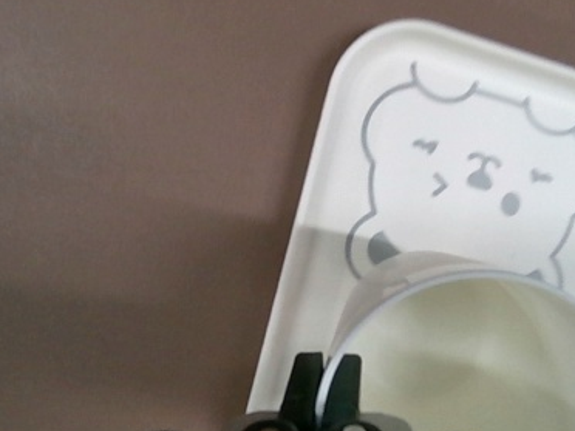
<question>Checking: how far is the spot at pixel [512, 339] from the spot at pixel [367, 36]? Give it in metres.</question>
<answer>0.122 metres</answer>
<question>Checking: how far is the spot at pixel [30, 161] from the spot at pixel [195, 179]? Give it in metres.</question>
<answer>0.058 metres</answer>
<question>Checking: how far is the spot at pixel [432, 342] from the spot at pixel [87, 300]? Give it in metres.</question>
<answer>0.128 metres</answer>
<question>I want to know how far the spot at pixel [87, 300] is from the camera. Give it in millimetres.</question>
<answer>231 millimetres</answer>
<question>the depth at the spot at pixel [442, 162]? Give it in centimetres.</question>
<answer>23.3 centimetres</answer>
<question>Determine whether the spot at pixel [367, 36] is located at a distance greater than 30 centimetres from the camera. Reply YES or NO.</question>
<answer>NO</answer>
